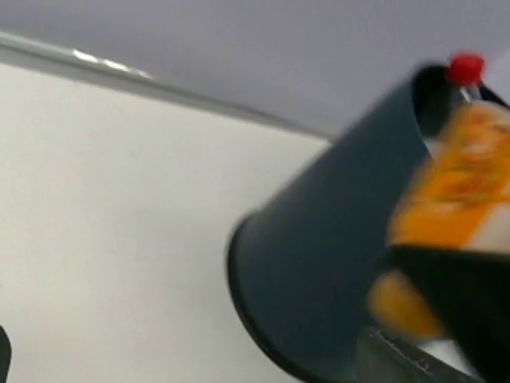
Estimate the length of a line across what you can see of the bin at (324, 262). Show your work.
Real span ≈ 27.6 cm
Edges: (271, 359), (385, 95)
Apparent span = √((385 - 271)² + (359 - 95)²) = 288 px
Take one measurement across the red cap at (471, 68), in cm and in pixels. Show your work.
Real span ≈ 3.5 cm
Edges: (447, 68), (485, 68)
Apparent span = 485 - 447 = 38 px
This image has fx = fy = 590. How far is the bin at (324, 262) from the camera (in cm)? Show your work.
Distance from the camera = focal length × real span / apparent span = 590 × 27.6 / 288 = 56.5 cm
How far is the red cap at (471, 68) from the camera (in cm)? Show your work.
Distance from the camera = focal length × real span / apparent span = 590 × 3.5 / 38 = 54.3 cm
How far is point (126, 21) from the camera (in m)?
0.665
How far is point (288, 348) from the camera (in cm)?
59.6
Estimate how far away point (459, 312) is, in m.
0.277
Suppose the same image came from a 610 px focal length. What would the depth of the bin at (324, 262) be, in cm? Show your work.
Distance from the camera = focal length × real span / apparent span = 610 × 27.6 / 288 = 58.5 cm
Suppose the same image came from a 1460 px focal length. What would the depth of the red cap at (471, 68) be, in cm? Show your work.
Distance from the camera = focal length × real span / apparent span = 1460 × 3.5 / 38 = 134.5 cm
